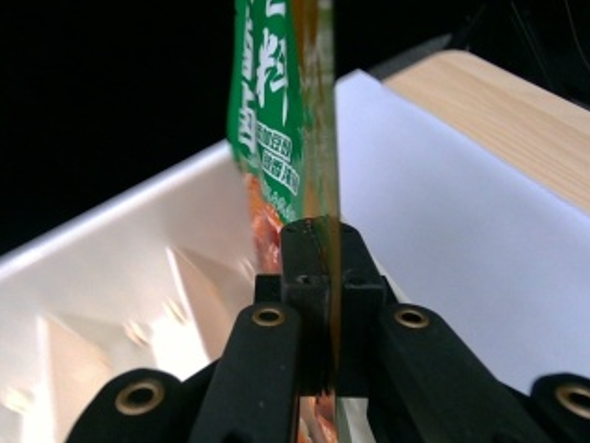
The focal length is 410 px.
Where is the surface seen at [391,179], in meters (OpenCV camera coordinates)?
(0.068, -0.029, 0.288)

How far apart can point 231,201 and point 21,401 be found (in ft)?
0.55

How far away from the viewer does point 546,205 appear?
250 millimetres

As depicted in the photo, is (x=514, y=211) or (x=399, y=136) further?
(x=399, y=136)

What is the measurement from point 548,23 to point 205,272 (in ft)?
3.99

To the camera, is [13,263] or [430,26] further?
[430,26]

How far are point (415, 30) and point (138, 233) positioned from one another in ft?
3.81

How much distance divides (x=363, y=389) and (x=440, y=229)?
192 millimetres

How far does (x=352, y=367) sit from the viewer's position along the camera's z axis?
0.08 metres

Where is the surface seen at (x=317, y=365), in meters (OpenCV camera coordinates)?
(0.004, 0.029, 0.082)

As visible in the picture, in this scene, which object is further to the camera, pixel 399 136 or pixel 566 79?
pixel 566 79

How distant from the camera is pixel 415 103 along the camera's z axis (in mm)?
366

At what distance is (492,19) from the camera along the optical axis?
3.681 ft

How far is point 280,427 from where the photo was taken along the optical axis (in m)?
0.05

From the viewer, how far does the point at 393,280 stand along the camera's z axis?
0.24 m

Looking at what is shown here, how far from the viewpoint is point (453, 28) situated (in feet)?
3.91

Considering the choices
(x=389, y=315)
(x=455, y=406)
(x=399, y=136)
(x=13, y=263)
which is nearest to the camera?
(x=455, y=406)

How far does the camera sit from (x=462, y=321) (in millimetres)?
216

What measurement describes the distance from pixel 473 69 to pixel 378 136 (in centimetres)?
13.9

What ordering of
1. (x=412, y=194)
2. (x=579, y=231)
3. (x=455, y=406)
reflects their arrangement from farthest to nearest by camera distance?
(x=412, y=194), (x=579, y=231), (x=455, y=406)

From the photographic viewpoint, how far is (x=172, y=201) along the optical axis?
19.1 cm

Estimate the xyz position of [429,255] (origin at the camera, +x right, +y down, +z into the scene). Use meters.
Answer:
(0.079, 0.020, 0.244)

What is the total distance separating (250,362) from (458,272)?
0.20 meters
